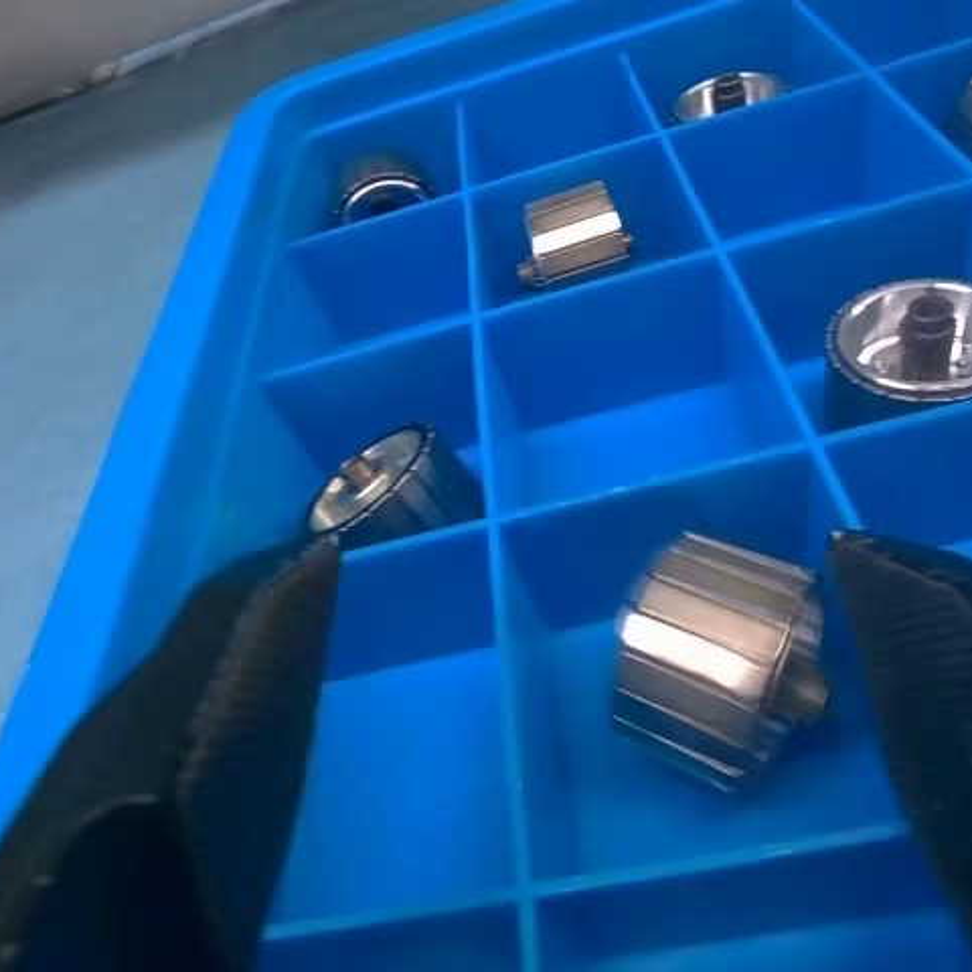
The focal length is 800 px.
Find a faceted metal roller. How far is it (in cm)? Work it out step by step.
Position in the image: (717, 628)
Edges: (670, 763), (772, 560)
Size in pixels = √((772 − 670)² + (763 − 560)²) = 227 px
Real size ≈ 3.4 cm
Distance from the camera = focal length × real size ÷ size in pixels = 800 × 3.4 ÷ 227 = 12.0 cm
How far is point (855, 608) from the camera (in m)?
0.09
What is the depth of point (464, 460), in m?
0.18
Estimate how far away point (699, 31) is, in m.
0.23
